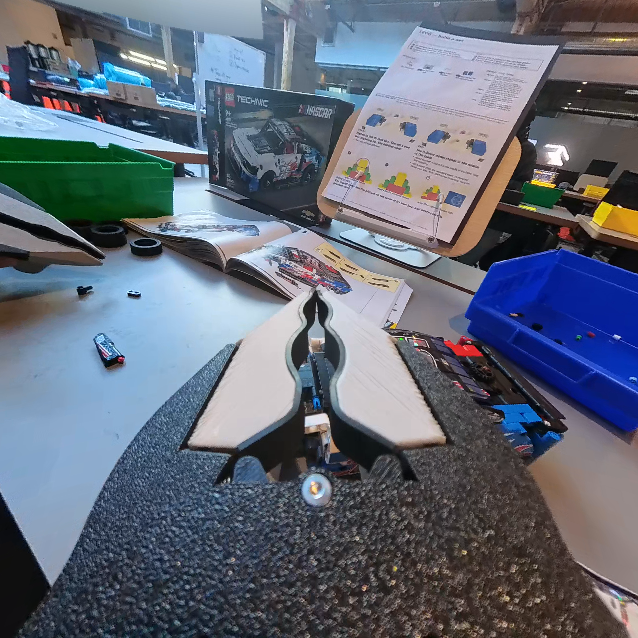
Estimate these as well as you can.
Query: Distance of the spot at pixel [27, 534] from the lens in cm? Digits only.
Result: 14.4
Query: i need the depth for the spot at pixel [489, 129]
[cm] Digits only.
Result: 48.4
Query: Which is closer: the spot at pixel [466, 71], the spot at pixel [55, 181]?
Result: spot at pixel [55, 181]
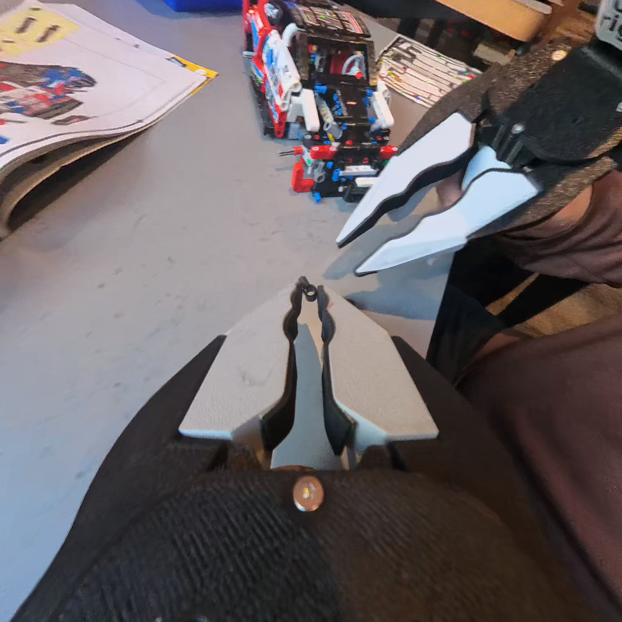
Query: Distance of the spot at pixel [576, 177] from the lens in cm? Digits only.
Result: 13.2
Query: i need the depth for the spot at pixel [264, 180]
[cm] Digits only.
Result: 23.5
Query: Which is closer: the spot at pixel [76, 369], the spot at pixel [482, 23]?
Result: spot at pixel [76, 369]
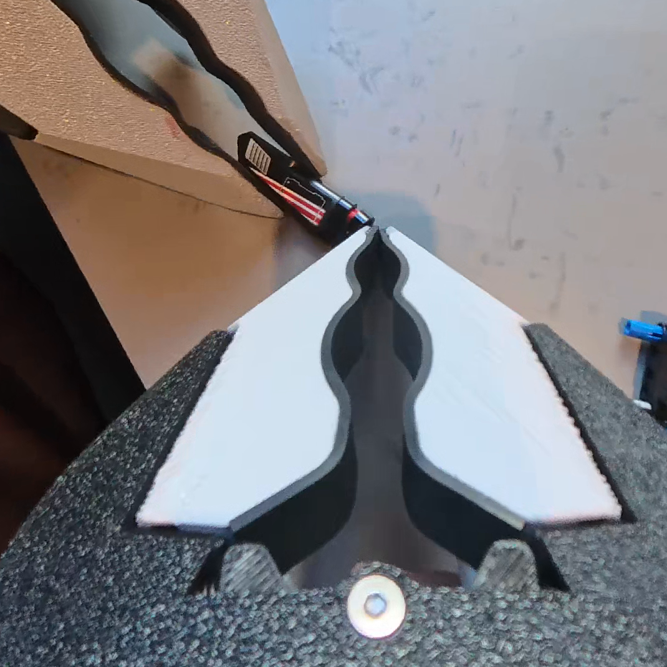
Query: Distance of the spot at pixel [280, 157] from the lens in cm? Digits only.
Result: 15.1
Query: i need the depth for the spot at pixel [547, 372]
[cm] Digits only.
Result: 8.5
Query: Which is closer: the spot at pixel [488, 335], the spot at pixel [263, 272]?
Result: spot at pixel [488, 335]
